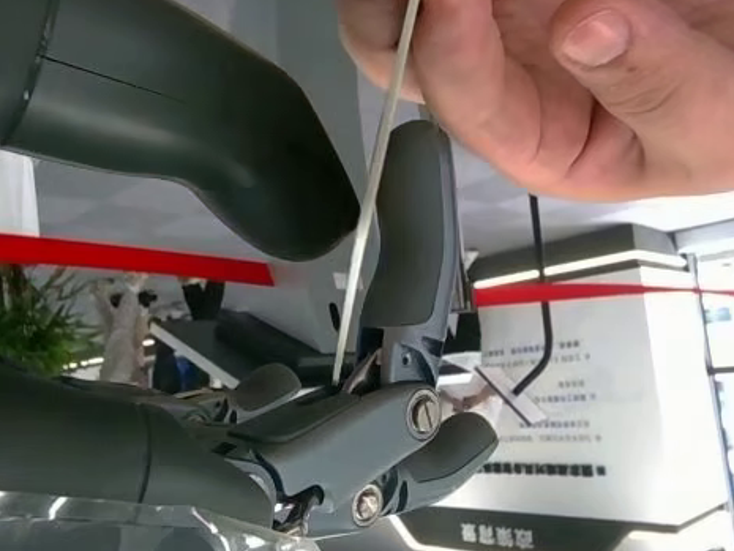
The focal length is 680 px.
Under 30 feet from the camera, point (594, 258)? Answer yes or no.
yes
am i right that point (319, 52) is further from camera than point (572, 507)
Answer yes or no.
no
So how far away from us is point (587, 321) in this picture, in feet? Reply in plain English.
I'd estimate 17.7 feet.
Can you tell how far point (728, 357) is from the camera, in feet? Reply in plain English.
That's 18.2 feet.
Tell me the distance between the camera and point (730, 461). Answer in feet. Reply in plain English.
18.0 feet or so.
Kindly provide the distance between point (730, 461) and point (587, 321). Answer in feet. Reply in plain English.
About 5.3 feet apart.
How far away does point (540, 521) sit from the point where this was shot, in feet? Reply in plain English.
Around 18.0 feet.
